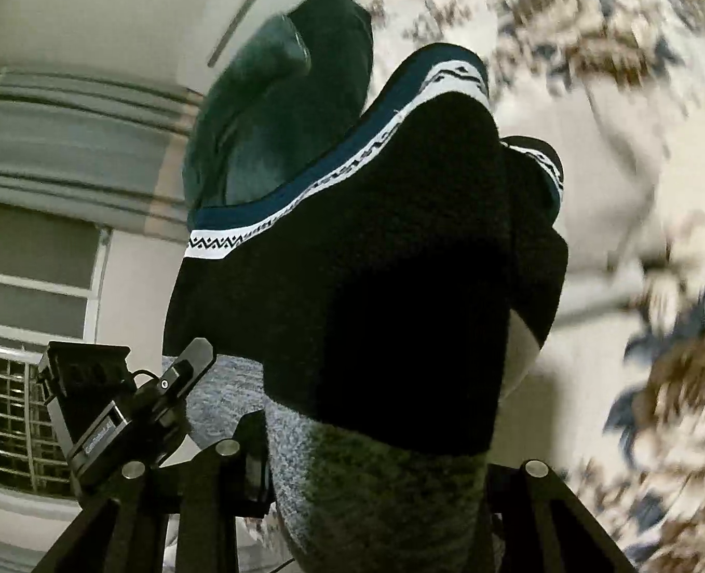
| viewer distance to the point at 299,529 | 6 cm |
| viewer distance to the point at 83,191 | 96 cm |
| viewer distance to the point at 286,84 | 54 cm |
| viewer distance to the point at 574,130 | 21 cm |
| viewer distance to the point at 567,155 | 22 cm |
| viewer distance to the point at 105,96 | 100 cm |
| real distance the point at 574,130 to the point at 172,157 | 158 cm |
